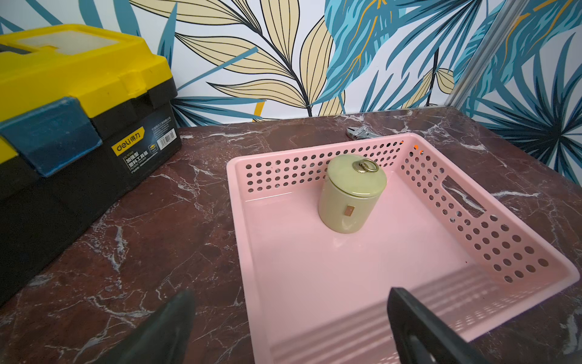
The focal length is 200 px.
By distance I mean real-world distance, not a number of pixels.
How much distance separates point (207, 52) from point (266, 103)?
0.164 meters

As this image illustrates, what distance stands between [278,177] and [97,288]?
25.8cm

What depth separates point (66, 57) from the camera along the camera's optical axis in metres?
0.228

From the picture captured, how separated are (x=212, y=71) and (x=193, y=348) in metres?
0.454

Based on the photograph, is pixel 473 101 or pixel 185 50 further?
pixel 473 101

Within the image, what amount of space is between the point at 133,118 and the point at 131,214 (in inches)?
5.26

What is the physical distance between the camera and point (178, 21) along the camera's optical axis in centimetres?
37.5

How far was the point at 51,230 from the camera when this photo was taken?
0.791 feet

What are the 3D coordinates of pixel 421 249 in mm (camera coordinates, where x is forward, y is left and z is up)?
(309, -199, -97)

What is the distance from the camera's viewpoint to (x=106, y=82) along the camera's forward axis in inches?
9.76

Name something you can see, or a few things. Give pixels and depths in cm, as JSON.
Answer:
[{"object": "tea canister", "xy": [349, 199], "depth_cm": 26.1}]

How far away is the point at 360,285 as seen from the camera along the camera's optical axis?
26.6cm

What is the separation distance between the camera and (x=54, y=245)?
0.249m

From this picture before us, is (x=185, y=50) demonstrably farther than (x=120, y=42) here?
Yes

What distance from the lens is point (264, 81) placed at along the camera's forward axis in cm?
49.1

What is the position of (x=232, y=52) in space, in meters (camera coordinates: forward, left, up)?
(0.432, 0.123, 0.254)

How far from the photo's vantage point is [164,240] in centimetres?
28.6

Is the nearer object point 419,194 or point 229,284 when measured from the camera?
point 229,284
